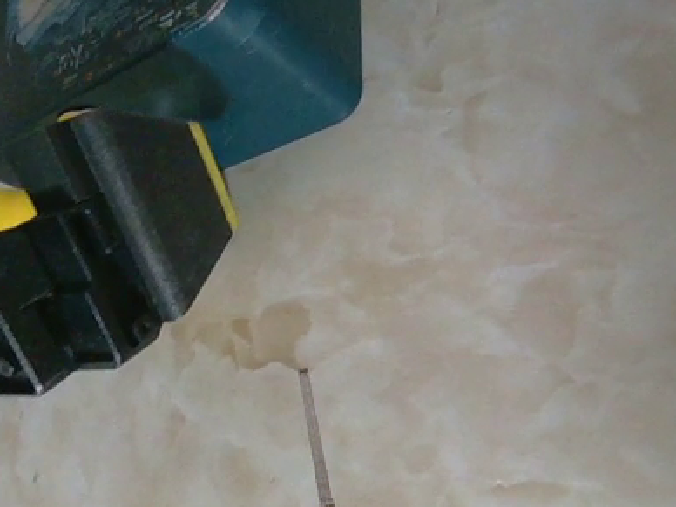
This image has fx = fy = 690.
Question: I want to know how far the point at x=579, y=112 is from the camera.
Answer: 0.215 m

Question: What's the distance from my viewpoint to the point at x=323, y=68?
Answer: 0.250 m

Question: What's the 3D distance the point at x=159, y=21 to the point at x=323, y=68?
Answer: 0.057 m

